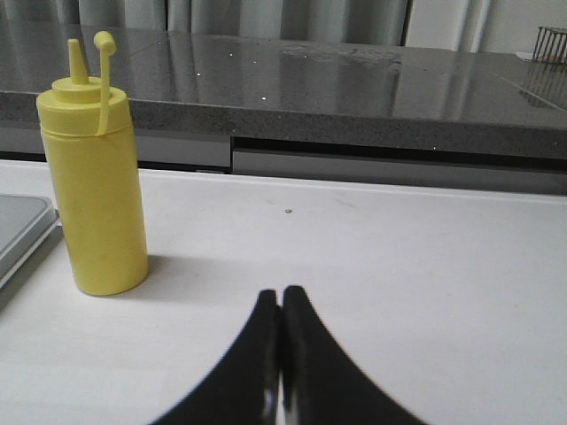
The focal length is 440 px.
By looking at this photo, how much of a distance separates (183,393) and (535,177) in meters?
0.52

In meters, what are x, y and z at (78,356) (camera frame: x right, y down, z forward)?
(-0.144, 0.110, 0.313)

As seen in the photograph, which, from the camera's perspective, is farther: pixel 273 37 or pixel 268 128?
pixel 273 37

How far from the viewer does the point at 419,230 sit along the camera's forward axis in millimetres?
490

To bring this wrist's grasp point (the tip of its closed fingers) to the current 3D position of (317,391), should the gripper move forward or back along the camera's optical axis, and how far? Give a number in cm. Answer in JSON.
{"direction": "back", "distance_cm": 4.8}

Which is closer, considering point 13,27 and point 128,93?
point 128,93

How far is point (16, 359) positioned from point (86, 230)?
3.92 inches

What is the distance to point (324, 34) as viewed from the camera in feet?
3.64

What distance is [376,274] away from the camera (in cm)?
41.6

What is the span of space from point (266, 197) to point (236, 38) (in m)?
0.64

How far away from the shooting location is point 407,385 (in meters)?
0.30

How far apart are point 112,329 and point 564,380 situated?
33.5 cm

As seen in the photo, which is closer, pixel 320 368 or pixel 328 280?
pixel 320 368

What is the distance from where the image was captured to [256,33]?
3.624 ft

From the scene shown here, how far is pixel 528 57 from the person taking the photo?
1.00 metres

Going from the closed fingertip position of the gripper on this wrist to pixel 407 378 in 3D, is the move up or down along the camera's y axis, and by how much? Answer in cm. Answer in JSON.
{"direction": "down", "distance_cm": 9.3}

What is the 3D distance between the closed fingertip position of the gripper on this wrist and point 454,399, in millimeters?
236

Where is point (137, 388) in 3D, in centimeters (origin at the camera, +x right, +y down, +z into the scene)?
(-9.5, 12.4, 29.3)

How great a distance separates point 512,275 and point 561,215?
0.567ft

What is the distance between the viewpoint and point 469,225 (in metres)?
0.51

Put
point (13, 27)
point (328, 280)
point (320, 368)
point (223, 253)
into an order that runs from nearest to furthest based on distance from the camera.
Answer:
point (320, 368) → point (328, 280) → point (223, 253) → point (13, 27)

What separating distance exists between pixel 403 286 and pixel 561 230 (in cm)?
23.8

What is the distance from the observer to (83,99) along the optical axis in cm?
29.7

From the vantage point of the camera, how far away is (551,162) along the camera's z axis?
1.928 feet

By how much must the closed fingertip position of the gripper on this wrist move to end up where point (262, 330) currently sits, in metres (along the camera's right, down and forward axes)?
(-0.007, -0.006, -0.027)

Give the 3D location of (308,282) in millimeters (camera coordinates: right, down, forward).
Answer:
(26, 74, 399)

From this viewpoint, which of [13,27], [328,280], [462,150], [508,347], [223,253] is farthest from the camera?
[13,27]
